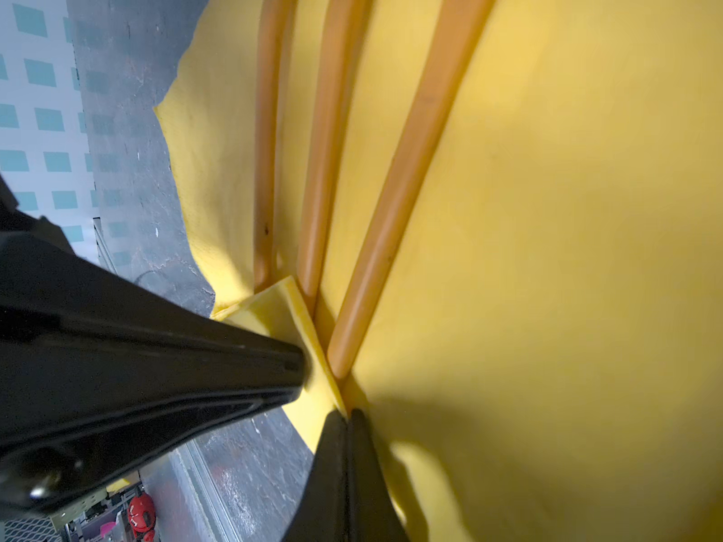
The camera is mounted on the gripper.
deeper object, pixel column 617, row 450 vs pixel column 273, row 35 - pixel column 273, row 35
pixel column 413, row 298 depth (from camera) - 7.4 centimetres
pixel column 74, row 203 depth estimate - 50.2 centimetres
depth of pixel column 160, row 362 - 7.0 centimetres
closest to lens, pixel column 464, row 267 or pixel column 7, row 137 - pixel column 464, row 267
